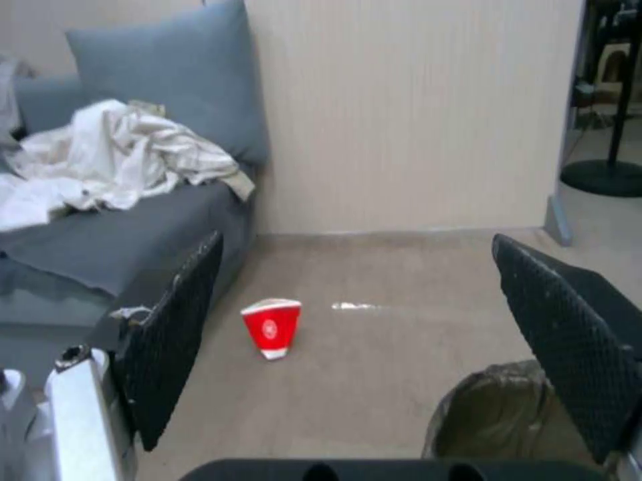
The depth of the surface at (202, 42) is 108 centimetres.
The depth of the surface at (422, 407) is 72 centimetres.
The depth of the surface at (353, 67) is 121 centimetres.
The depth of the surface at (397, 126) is 126 centimetres.
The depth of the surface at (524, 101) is 119 centimetres.
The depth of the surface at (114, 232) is 78 centimetres.
